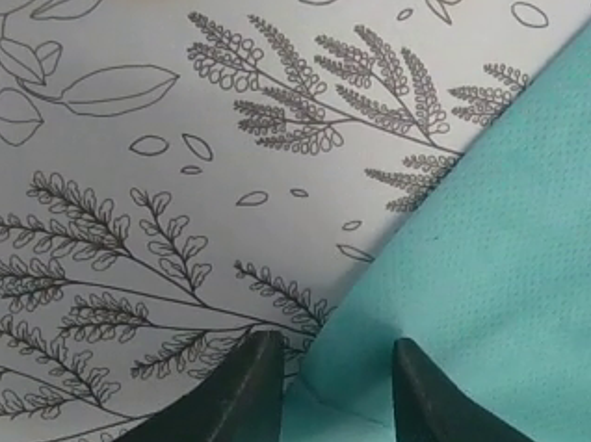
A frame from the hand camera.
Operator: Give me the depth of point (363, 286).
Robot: 149 mm or so.
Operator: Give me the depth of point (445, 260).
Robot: 149 mm or so.
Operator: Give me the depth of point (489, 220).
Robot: 147 mm or so.
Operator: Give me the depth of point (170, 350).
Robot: 148 mm or so.
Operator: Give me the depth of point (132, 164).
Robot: 137 mm or so.
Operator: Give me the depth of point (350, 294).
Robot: 149 mm or so.
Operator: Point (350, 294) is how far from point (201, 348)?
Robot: approx 32 mm
